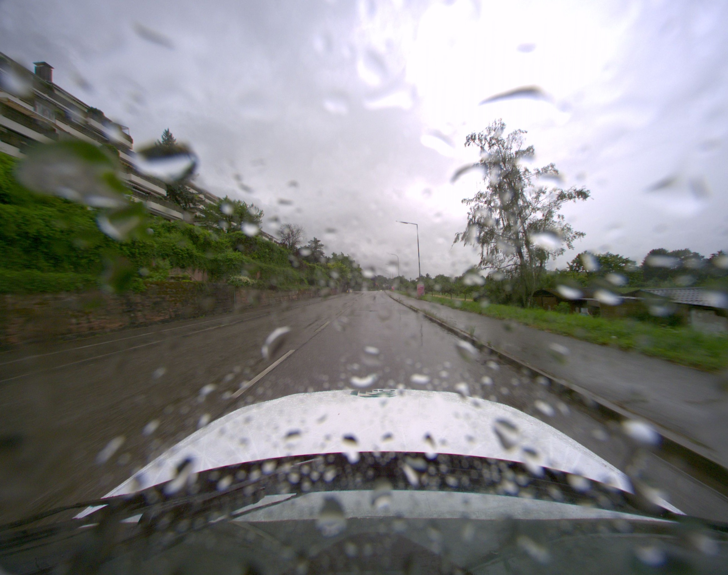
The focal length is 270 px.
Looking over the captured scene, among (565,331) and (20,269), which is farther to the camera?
(20,269)

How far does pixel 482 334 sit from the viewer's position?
783 cm

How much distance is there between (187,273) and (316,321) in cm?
857

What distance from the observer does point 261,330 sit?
10.5 meters

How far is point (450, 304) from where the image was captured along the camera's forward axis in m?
17.4

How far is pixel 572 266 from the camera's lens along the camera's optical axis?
32202 millimetres

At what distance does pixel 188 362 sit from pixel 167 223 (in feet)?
52.3

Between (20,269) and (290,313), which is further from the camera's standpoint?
(290,313)

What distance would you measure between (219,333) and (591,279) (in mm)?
37358

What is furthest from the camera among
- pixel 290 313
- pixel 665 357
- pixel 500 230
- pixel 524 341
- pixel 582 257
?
pixel 582 257

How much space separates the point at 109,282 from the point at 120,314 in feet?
3.99

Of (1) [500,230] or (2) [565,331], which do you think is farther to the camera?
(1) [500,230]

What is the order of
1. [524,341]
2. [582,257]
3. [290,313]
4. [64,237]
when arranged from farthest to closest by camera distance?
[582,257]
[290,313]
[64,237]
[524,341]

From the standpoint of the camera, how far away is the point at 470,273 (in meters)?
23.4

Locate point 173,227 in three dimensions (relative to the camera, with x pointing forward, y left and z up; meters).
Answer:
(17.65, 12.70, 3.73)

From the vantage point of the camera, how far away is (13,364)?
2752mm

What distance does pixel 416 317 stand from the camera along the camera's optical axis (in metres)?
13.5

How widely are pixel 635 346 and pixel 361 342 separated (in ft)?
19.4

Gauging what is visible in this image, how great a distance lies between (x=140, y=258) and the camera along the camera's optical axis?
40.4 ft

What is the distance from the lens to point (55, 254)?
8.83 m

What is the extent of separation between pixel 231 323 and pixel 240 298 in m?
7.92

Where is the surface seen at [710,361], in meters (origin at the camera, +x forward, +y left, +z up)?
(4.14, -5.19, -1.13)

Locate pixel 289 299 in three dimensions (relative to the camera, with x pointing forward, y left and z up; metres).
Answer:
(30.26, 8.89, -1.46)
